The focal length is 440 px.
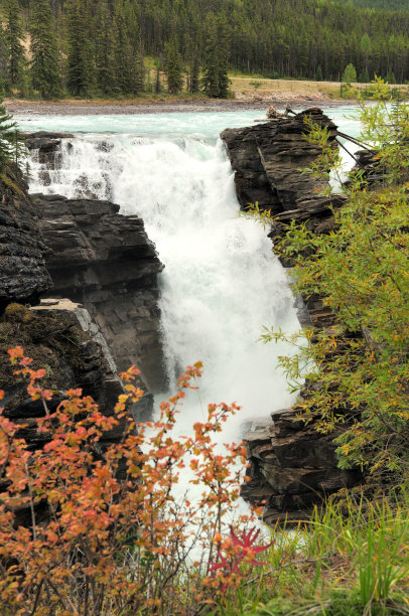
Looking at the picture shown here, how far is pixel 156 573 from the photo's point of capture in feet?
11.1

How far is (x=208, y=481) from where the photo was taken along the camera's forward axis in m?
3.29

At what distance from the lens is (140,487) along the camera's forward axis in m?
3.35

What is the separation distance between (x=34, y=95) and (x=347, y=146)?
175 feet

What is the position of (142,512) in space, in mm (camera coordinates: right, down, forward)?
(-472, 1563, 3361)

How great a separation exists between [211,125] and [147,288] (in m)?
25.3

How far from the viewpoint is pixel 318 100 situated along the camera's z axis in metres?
76.2

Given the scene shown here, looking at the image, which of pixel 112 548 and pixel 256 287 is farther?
pixel 256 287

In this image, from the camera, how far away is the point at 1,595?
9.25 ft

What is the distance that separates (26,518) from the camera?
25.1 ft

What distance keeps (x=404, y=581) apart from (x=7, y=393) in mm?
8217

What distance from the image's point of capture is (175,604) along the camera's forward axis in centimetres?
359

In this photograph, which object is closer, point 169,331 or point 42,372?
point 42,372

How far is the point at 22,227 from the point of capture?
1255 centimetres

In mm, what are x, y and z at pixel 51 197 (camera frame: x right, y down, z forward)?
(-6653, -4808, 19219)

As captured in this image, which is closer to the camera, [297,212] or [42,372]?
[42,372]

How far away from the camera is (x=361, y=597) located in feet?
8.62

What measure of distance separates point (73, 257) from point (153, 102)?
56640mm

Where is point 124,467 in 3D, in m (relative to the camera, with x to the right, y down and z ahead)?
(-2.35, 4.68, 12.92)

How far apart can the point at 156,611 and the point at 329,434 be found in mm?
9606

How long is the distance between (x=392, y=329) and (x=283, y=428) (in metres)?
7.51

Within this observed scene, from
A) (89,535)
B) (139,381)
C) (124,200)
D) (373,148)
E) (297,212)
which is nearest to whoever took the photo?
(89,535)

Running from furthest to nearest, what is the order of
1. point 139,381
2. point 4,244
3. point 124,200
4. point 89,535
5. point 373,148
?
point 124,200 → point 139,381 → point 4,244 → point 373,148 → point 89,535
